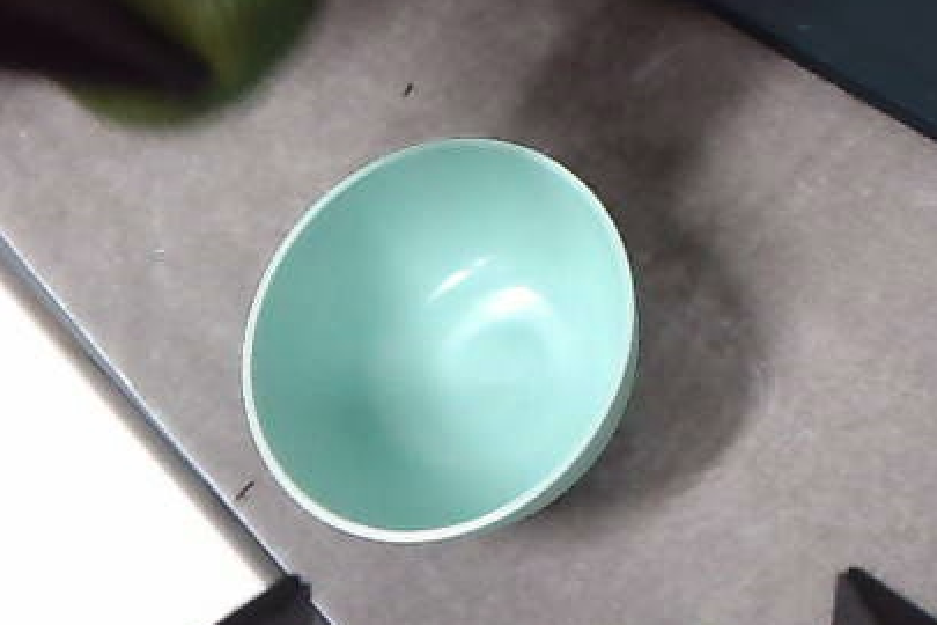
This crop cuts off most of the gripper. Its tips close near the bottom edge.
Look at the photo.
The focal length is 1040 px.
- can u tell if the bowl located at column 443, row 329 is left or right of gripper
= left
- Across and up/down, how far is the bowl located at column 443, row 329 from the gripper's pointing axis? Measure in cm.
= left 4, then down 5
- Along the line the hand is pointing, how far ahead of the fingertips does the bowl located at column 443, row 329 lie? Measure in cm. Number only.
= 23
